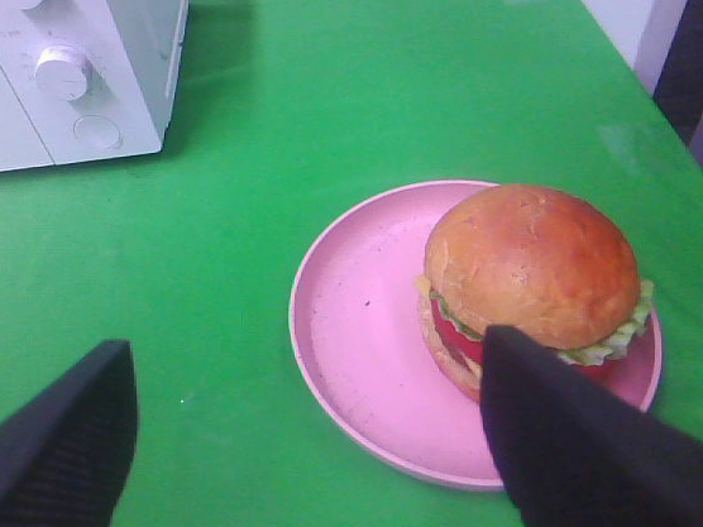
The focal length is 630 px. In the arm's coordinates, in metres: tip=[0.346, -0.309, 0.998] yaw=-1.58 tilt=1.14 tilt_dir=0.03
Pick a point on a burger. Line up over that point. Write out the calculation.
Burger: at (532, 273)
Spot straight below the gripper: below the picture
Gap right in the picture ≈ 0.106 m
Gap up in the picture ≈ 0.128 m
Picture right, in the arm's axes = (cos(yaw), sin(yaw)) = (cos(-1.58), sin(-1.58)) = (-0.009, -1.000)
Picture up, in the arm's axes = (-sin(yaw), cos(yaw)) = (1.000, -0.009)
Move = gap right · picture right + gap up · picture up = 0.106 · (-0.009, -1.000) + 0.128 · (1.000, -0.009) = (0.127, -0.107) m
New position = tip + move = (0.346, -0.309) + (0.127, -0.107) = (0.473, -0.416) m
Distance to move = √(0.127² + (-0.107)²) = 0.166 m
Already lined up (within 0.02 m)? 0.166 ≥ 0.02, so no
